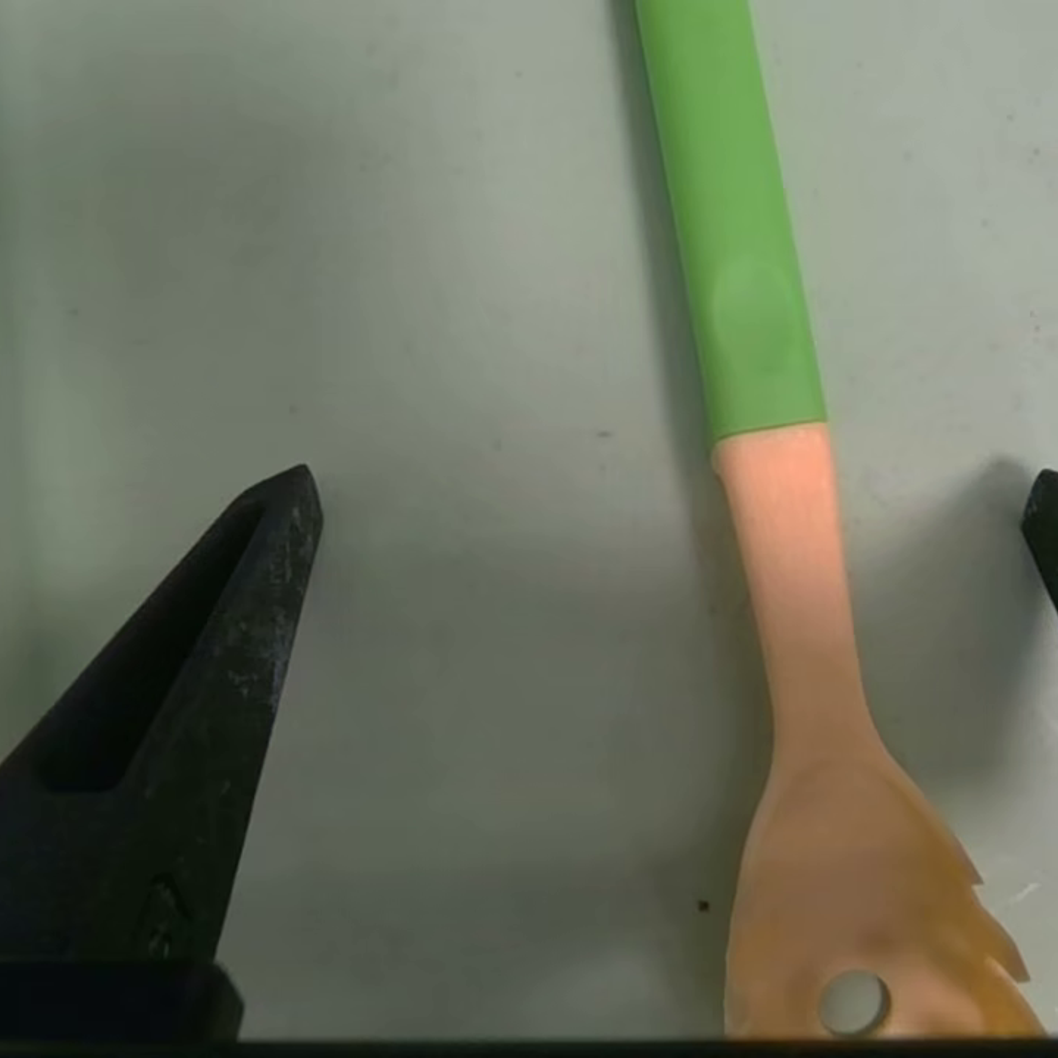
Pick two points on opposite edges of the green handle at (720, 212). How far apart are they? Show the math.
Actual size ≈ 1.3 cm
Edges: (675, 221), (785, 201)
Apparent size = √((785 - 675)² + (221 - 201)²) = 112 px
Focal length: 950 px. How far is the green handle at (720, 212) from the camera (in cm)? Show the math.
Depth = focal length × actual size / apparent size = 950 × 1.3 / 112 = 11.0 cm
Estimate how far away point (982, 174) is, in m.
0.122
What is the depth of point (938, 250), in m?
0.122
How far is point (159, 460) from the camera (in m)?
0.124
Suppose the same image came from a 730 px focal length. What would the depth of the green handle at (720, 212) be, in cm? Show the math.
Depth = focal length × actual size / apparent size = 730 × 1.3 / 112 = 8.5 cm
